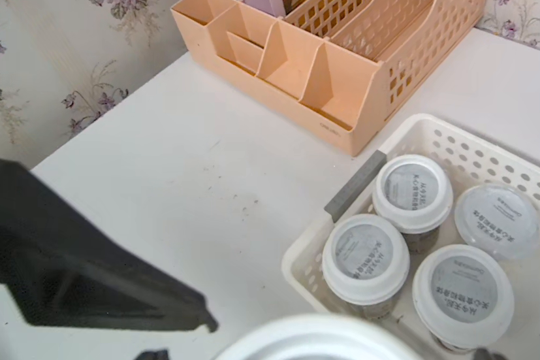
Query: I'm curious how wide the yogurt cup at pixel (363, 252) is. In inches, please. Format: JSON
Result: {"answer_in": 2.7}
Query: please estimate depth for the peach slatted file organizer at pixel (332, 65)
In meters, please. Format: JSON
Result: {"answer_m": 0.541}
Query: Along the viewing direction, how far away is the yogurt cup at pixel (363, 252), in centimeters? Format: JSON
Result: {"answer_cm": 37.2}
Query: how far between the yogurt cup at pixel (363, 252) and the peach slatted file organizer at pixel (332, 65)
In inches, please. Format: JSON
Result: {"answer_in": 9.5}
